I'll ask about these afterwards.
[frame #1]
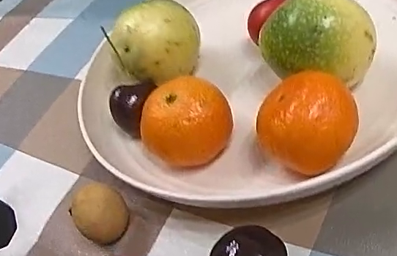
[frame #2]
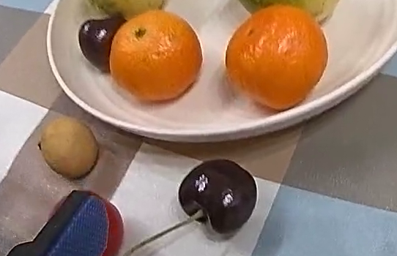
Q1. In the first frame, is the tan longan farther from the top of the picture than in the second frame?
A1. Yes

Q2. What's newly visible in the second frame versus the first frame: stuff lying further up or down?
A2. Down

